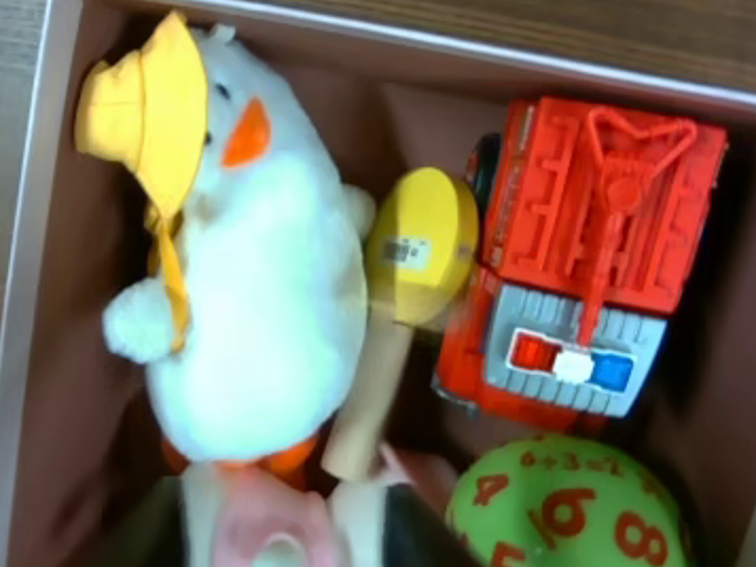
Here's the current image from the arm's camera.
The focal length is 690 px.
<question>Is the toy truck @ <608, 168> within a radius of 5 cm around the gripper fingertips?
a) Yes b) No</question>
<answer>b)</answer>
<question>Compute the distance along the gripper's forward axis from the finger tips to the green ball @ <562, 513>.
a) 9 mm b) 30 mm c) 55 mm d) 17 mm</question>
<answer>c)</answer>
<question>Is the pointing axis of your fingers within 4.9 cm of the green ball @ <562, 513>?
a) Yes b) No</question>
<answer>b)</answer>
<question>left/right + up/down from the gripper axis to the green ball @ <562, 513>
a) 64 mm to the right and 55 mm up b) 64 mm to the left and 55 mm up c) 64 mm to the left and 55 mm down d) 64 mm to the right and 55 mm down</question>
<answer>d)</answer>
